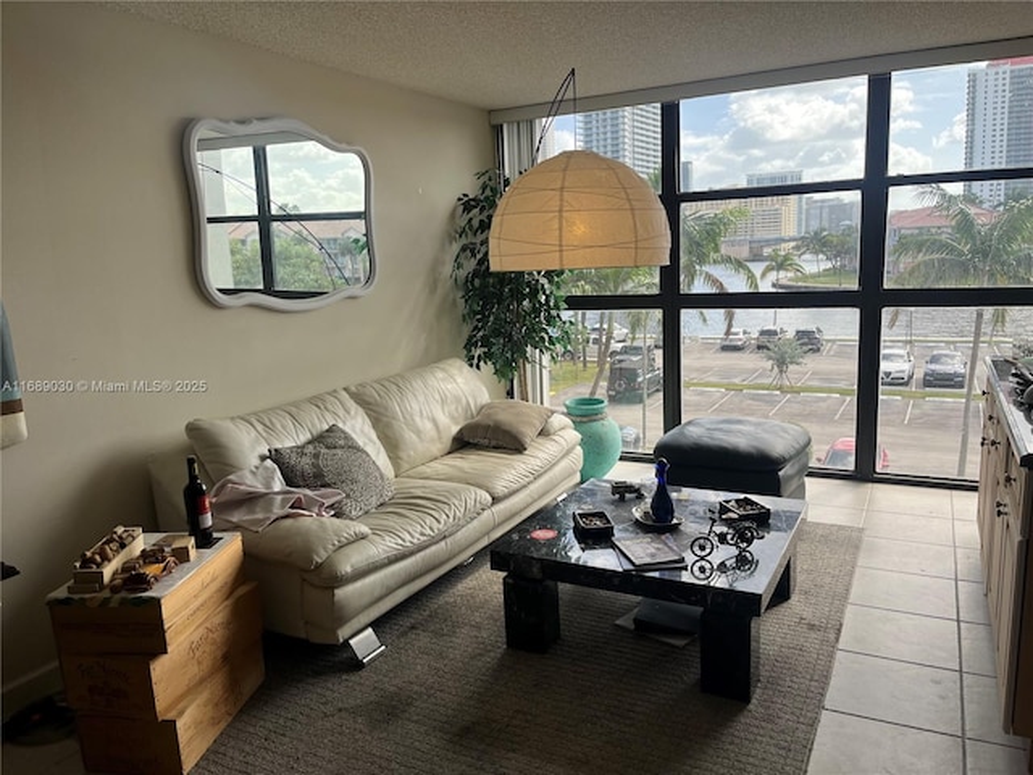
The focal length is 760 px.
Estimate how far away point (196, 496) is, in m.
2.426
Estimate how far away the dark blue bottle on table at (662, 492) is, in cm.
281.1
